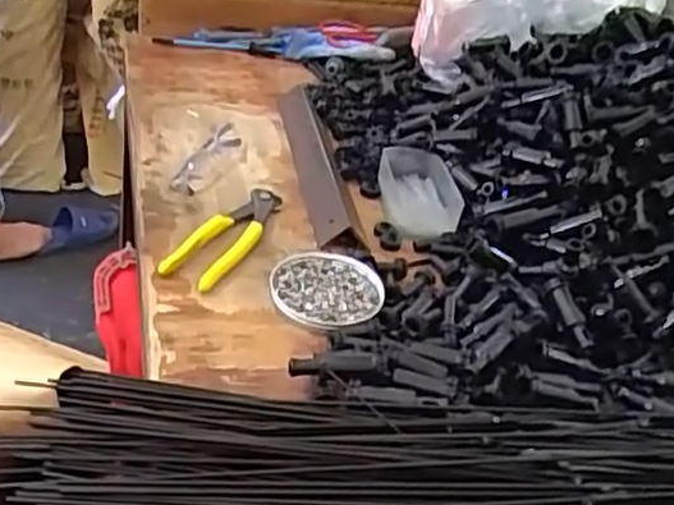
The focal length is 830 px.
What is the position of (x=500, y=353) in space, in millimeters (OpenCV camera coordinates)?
(117, 73, 610)

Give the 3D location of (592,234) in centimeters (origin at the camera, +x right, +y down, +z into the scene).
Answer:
(21.0, -1.5, 70.5)

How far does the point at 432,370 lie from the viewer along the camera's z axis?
596mm

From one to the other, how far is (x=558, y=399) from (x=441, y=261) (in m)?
0.182

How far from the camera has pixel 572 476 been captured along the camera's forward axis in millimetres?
494

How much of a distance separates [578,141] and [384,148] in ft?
0.622

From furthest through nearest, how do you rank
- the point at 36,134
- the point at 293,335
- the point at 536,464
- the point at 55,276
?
the point at 36,134, the point at 55,276, the point at 293,335, the point at 536,464

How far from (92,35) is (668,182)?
1.514m

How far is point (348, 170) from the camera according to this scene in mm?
844

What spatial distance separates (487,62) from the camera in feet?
3.054

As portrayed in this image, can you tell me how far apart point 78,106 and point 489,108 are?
1535mm

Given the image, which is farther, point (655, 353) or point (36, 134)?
point (36, 134)

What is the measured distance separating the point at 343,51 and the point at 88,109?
3.883 ft

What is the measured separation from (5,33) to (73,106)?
14.38 inches

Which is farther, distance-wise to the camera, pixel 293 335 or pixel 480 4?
pixel 480 4

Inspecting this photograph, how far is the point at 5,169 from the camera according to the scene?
1.967 metres

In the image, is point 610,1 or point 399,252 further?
point 610,1

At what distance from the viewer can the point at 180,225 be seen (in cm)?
72.6

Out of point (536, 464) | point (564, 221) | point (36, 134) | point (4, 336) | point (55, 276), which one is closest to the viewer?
point (536, 464)

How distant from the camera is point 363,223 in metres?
0.780

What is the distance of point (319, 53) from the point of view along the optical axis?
1.072 meters

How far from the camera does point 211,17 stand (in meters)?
1.097

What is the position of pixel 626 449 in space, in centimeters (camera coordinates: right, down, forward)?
(17.3, 11.8, 51.6)
